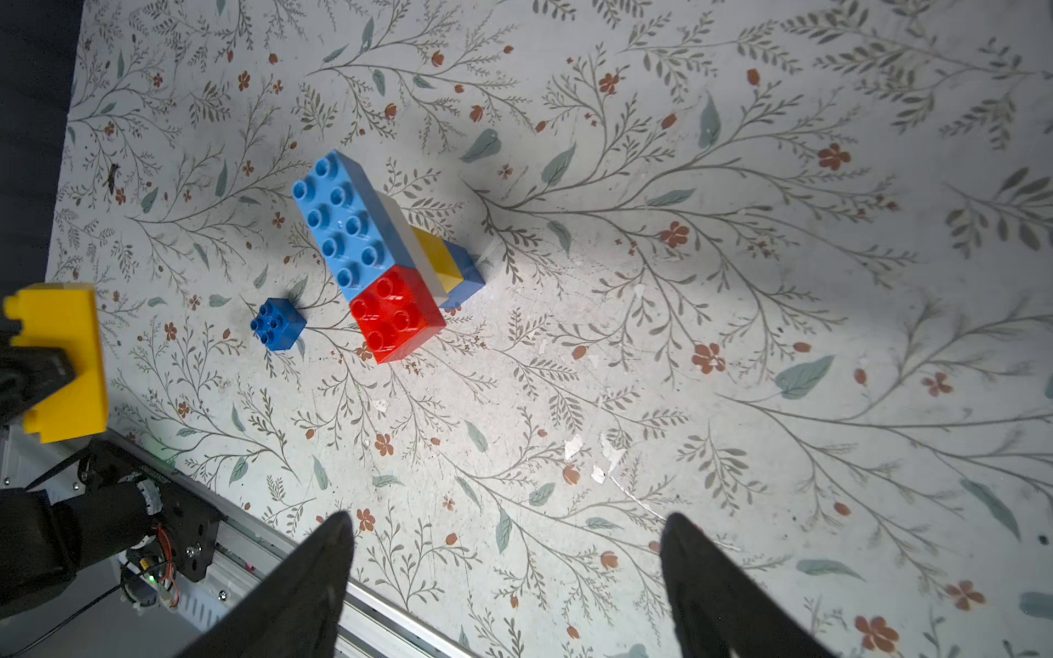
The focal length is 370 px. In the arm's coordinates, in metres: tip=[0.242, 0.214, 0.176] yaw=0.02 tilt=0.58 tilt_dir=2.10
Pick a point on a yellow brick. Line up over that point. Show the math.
Yellow brick: pixel (78, 412)
Where the gripper would land: (587, 411)
Error right in the picture: about -0.197 m
Error up in the picture: about 0.015 m
Picture right, in the arm's axes = (cos(yaw), sin(yaw)) = (cos(0.02), sin(0.02)) = (1.000, 0.020)
Picture up, in the arm's axes = (-sin(yaw), cos(yaw)) = (-0.020, 1.000)
Move = error right * picture right + error up * picture up = -0.197 * (1.000, 0.020) + 0.015 * (-0.020, 1.000) = (-0.197, 0.011) m
Target = tip + move = (0.242, 0.214) + (-0.197, 0.011) = (0.045, 0.225) m
Length of the move = sqrt((-0.197)^2 + 0.011^2) = 0.197 m
Lined up before the move (within 0.02 m)? 0.197 >= 0.02, so no
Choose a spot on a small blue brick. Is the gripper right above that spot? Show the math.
Small blue brick: pixel (279, 323)
Where the gripper would land: (587, 411)
Error right in the picture: about -0.254 m
Error up in the picture: about 0.057 m
Picture right, in the arm's axes = (cos(yaw), sin(yaw)) = (cos(0.02), sin(0.02)) = (1.000, 0.020)
Picture up, in the arm's axes = (-sin(yaw), cos(yaw)) = (-0.020, 1.000)
Move = error right * picture right + error up * picture up = -0.254 * (1.000, 0.020) + 0.057 * (-0.020, 1.000) = (-0.255, 0.052) m
Target = tip + move = (0.242, 0.214) + (-0.255, 0.052) = (-0.013, 0.266) m
Length of the move = sqrt((-0.255)^2 + 0.052^2) = 0.260 m
Lined up (within 0.02 m)? 0.260 >= 0.02, so no
